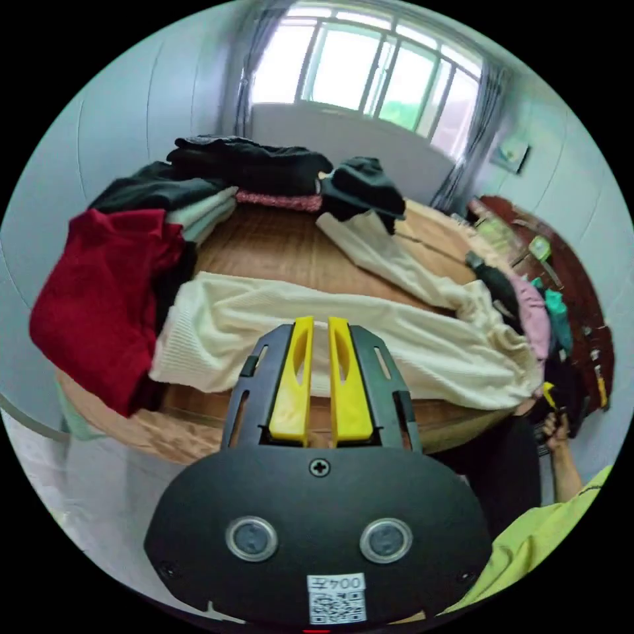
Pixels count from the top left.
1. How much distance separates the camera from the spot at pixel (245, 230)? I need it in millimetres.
The camera is 457 mm from the spot at pixel (245, 230).
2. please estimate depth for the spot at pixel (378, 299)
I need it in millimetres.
348 mm from the camera.
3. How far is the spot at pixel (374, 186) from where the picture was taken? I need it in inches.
19.3 in from the camera.
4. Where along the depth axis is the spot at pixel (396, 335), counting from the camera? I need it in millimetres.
It's roughly 352 mm from the lens.
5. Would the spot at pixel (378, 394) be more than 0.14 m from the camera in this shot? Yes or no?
No.
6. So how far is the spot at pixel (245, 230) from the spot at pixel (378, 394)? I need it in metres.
Roughly 0.533 m.
